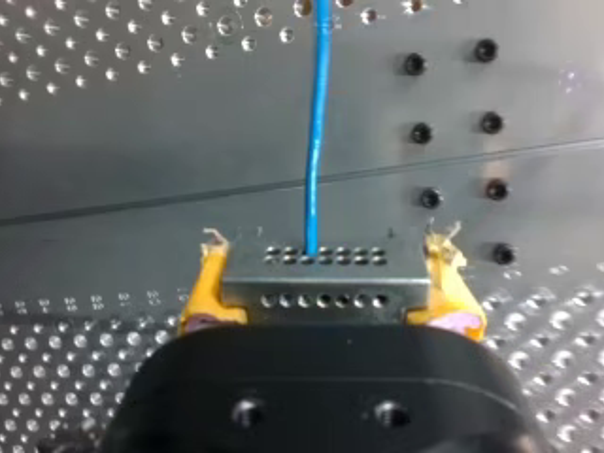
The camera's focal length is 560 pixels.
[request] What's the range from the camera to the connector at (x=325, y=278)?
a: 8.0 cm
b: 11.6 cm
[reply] b: 11.6 cm
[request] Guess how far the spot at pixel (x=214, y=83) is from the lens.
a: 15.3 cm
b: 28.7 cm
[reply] b: 28.7 cm
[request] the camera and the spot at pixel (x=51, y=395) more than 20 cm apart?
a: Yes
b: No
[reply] a: Yes
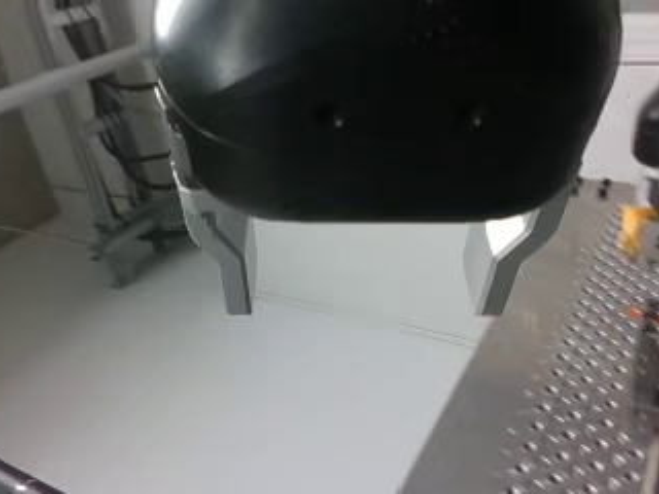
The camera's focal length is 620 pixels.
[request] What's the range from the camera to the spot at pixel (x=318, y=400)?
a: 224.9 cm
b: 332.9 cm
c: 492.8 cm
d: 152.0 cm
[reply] d: 152.0 cm
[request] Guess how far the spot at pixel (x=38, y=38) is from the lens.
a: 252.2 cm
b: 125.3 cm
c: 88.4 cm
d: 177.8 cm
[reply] d: 177.8 cm
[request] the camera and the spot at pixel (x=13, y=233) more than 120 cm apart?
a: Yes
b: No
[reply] a: Yes
